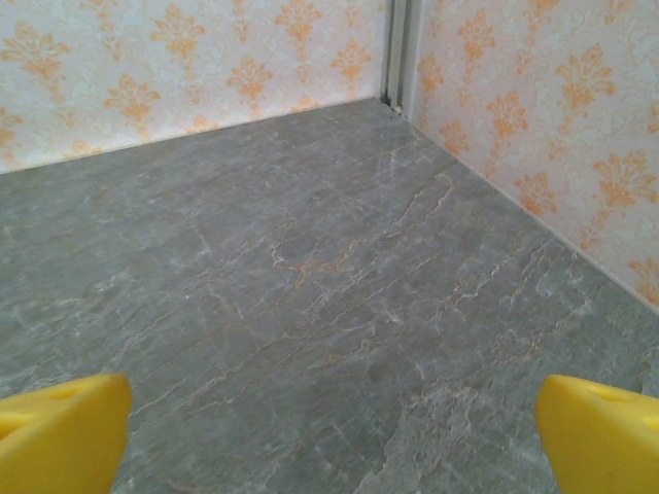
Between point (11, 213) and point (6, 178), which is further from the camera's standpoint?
point (6, 178)

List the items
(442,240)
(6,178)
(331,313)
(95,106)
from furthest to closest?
(95,106) → (6,178) → (442,240) → (331,313)

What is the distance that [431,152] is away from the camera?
17.28 inches

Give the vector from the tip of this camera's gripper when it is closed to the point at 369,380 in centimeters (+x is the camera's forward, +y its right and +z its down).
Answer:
(14.9, 2.1, 4.7)

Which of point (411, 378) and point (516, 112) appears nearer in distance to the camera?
point (411, 378)

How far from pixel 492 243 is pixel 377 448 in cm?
19.3

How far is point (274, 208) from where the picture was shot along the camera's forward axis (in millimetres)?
369

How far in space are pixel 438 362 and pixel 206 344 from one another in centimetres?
14.9

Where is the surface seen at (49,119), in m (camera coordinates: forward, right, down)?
(0.444, -0.316, -0.138)

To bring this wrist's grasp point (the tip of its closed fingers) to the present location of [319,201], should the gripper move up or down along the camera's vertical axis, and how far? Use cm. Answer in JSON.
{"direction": "up", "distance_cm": 7.5}

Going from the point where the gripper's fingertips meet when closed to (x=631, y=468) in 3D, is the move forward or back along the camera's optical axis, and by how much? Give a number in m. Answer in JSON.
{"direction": "back", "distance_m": 0.027}

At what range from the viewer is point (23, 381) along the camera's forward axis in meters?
0.244

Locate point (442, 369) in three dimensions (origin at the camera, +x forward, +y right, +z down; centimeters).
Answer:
(24.7, 6.7, 7.8)

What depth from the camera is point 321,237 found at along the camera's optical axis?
0.339 meters

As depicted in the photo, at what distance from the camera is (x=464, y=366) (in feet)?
0.816

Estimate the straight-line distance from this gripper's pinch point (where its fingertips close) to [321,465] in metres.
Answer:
0.139

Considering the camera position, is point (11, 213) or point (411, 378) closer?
point (411, 378)

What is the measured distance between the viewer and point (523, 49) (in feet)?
1.279

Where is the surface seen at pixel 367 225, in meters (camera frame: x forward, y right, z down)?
(0.349, 0.029, -0.015)

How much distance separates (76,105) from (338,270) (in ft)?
1.202

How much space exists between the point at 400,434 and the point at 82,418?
0.180m

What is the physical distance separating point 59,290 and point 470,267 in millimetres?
311

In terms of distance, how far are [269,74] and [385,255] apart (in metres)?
0.324

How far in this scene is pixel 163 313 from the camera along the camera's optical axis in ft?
0.922

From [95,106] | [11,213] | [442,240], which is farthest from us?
[95,106]

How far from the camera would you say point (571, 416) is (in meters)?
0.081

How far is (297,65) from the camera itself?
0.523 metres
